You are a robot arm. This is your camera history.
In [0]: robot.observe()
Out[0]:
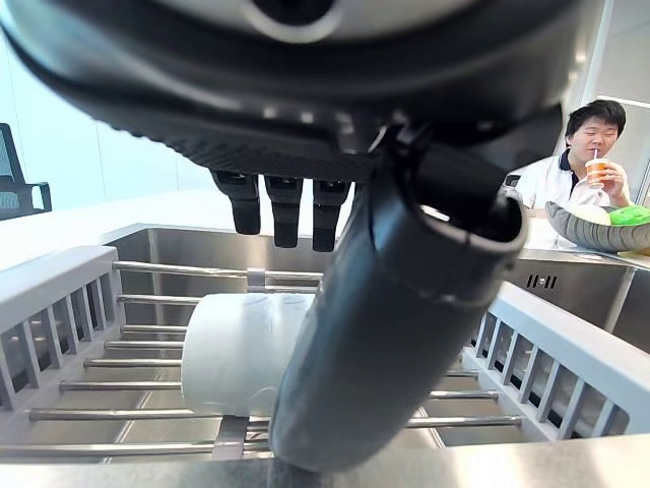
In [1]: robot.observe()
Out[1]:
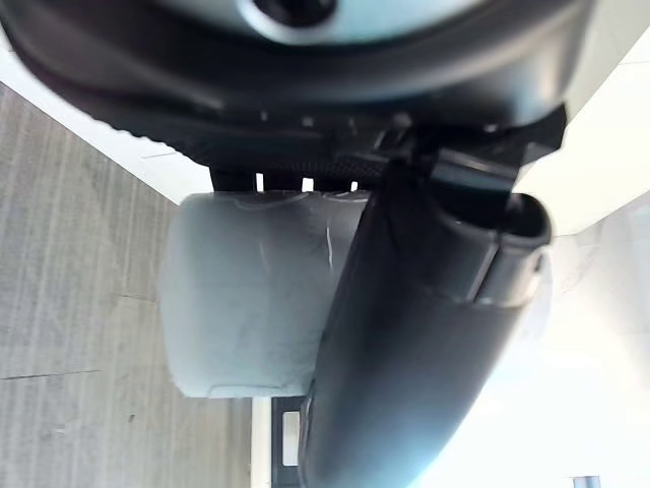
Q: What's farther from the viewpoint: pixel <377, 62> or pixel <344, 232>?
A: Comparing pixel <377, 62> with pixel <344, 232>, the object at greater depth is pixel <344, 232>.
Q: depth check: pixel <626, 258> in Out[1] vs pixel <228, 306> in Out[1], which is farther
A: Between pixel <626, 258> in Out[1] and pixel <228, 306> in Out[1], the greater distance from the camera belongs to pixel <626, 258> in Out[1].
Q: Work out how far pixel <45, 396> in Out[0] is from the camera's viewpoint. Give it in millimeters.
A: From where the picture was taken, pixel <45, 396> in Out[0] is about 168 mm away.
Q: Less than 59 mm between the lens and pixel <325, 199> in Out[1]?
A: Nope.
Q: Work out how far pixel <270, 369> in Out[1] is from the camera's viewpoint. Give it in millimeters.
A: The camera's distance to pixel <270, 369> in Out[1] comes out to 92 mm.
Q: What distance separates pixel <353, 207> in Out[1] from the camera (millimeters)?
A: Along the camera's viewing axis, pixel <353, 207> in Out[1] is 96 mm out.
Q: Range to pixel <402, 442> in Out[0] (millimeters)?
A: The camera sees pixel <402, 442> in Out[0] at a depth of 194 mm.
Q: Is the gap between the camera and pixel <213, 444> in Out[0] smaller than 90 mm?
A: Nope.
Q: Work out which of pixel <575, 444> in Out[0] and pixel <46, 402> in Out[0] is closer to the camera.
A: Of the two, pixel <575, 444> in Out[0] and pixel <46, 402> in Out[0], the one nearest the camera is pixel <575, 444> in Out[0].
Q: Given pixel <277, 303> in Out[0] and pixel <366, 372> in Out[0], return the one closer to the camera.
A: Measured from the camera, the closer of pixel <277, 303> in Out[0] and pixel <366, 372> in Out[0] is pixel <366, 372> in Out[0].
